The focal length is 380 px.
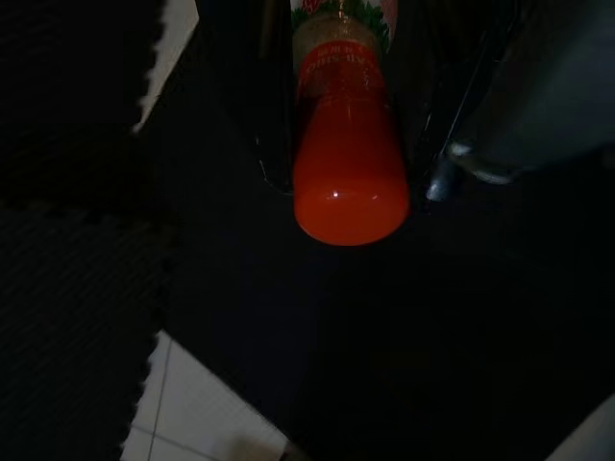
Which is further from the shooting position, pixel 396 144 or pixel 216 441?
pixel 216 441

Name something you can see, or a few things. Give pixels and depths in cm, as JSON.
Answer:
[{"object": "orange-red cap", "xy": [348, 181], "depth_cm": 7.1}]

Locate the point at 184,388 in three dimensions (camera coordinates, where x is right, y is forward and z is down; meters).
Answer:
(-0.256, 0.790, 0.319)

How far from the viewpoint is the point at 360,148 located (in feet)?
0.237

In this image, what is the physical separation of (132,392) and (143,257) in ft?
1.009

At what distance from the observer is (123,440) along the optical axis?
82.9 centimetres

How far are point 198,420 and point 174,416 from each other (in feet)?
0.184

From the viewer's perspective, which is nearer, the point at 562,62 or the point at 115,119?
the point at 562,62

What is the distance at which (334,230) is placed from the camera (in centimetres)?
8.2

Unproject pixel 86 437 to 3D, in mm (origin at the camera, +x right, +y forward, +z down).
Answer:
(-454, 778, 415)

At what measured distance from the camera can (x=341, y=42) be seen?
0.094 m

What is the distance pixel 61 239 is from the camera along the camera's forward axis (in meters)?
0.617

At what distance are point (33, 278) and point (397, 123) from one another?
705mm

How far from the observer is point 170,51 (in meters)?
0.758

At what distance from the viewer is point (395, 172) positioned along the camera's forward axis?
0.071 meters

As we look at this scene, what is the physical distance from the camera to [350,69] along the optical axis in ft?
0.277

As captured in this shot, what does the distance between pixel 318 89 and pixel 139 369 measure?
0.847m

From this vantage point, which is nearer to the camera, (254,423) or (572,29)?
(572,29)
